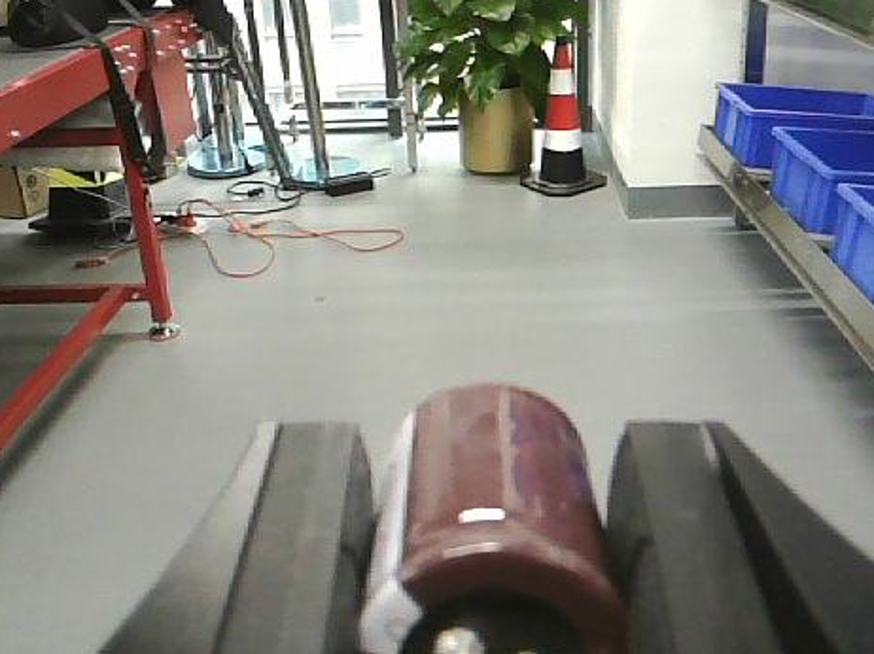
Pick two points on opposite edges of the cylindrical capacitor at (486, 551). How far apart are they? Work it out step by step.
Actual size ≈ 2.3 cm
Opposite edges: (373, 551), (606, 551)
Apparent size = 606 − 373 = 233 px
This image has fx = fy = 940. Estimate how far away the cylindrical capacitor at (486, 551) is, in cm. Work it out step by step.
Depth = focal length × actual size ÷ apparent size = 940 × 2.3 ÷ 233 = 9.3 cm
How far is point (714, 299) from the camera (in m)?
2.420
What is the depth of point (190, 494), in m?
1.789
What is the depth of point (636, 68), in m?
2.791
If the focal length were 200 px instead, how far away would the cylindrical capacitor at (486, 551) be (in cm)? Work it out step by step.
Depth = focal length × actual size ÷ apparent size = 200 × 2.3 ÷ 233 = 2.0 cm
